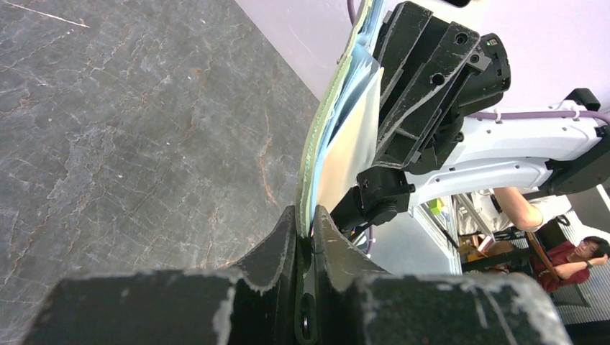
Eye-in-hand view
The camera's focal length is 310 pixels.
<question>Does the gap between the lens and point x=312, y=39 exceed 40 in?</question>
<answer>Nope.</answer>
<question>Does the gap between the lens and point x=47, y=109 exceed 6 in?</question>
<answer>Yep.</answer>
<question>Does the gap between the lens and point x=229, y=33 exceed 39 in?</question>
<answer>Nope.</answer>
<question>Does the gap between the lens and point x=119, y=81 exceed 9 in?</question>
<answer>Yep.</answer>
<question>Does the gap between the lens and point x=65, y=195 exceed 4.9 in?</question>
<answer>Yep.</answer>
<question>Does the gap between the lens and point x=53, y=260 exceed 20 in?</question>
<answer>Nope.</answer>
<question>Work out how far point x=507, y=249 is from the camera's viewpoint. In inches, please. A rough figure will do.</question>
<answer>Looks like 124 in.</answer>
